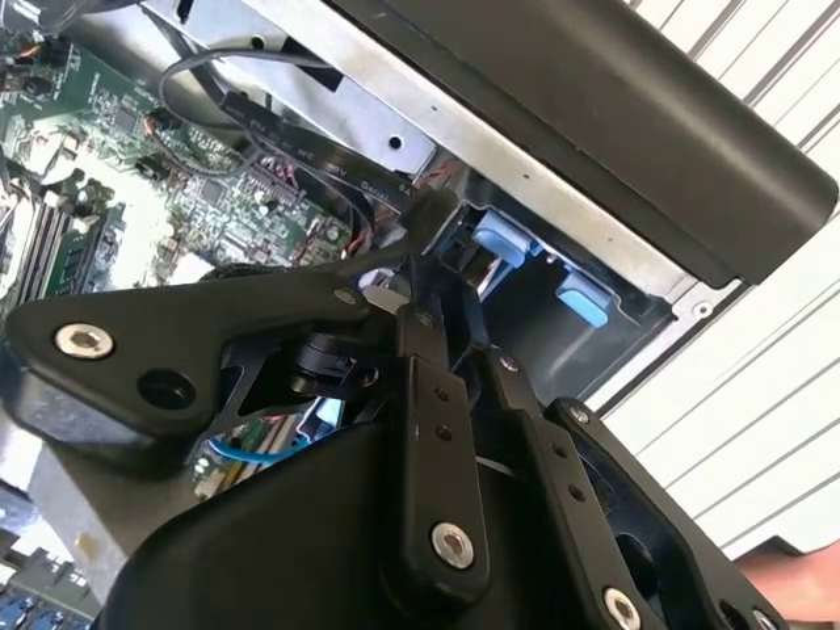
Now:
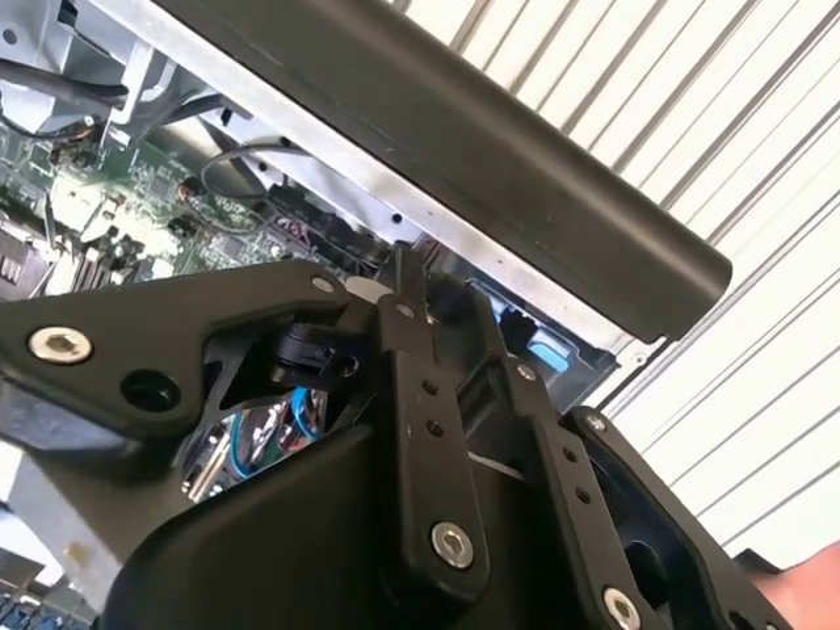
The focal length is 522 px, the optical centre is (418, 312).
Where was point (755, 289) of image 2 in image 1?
[811, 243]
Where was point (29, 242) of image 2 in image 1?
out of view
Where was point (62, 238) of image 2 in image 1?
[19, 181]
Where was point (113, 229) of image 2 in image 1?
[78, 172]
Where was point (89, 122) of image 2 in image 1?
[38, 38]
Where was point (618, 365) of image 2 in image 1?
[675, 317]
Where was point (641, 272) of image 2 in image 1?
[714, 191]
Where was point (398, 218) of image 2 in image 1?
[397, 143]
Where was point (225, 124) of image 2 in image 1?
[183, 20]
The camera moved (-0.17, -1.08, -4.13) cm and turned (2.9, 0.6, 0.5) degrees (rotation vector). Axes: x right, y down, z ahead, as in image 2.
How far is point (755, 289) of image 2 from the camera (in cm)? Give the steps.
Same point in image 1: (811, 243)
Lens distortion: small
With the camera's turn undone = (811, 243) rotated by (-2.9, -0.6, -0.5) degrees = (800, 267)
Disparity in x = 800 - 755 = 45 px
Pixels from centre = 800 - 418 = 382 px
Depth = (focal length × move right - pixels from centre × move ahead) / disparity = (522 × (-0.17) - 382 × (-4.13)) / 45 = (-88.74 - (-1577.66)) / 45 = 1488.92 / 45 = 33.1 cm
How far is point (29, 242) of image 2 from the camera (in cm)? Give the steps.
Same point in image 1: out of view, so can't triangulate
Depth by eye ≈ 36.0 cm
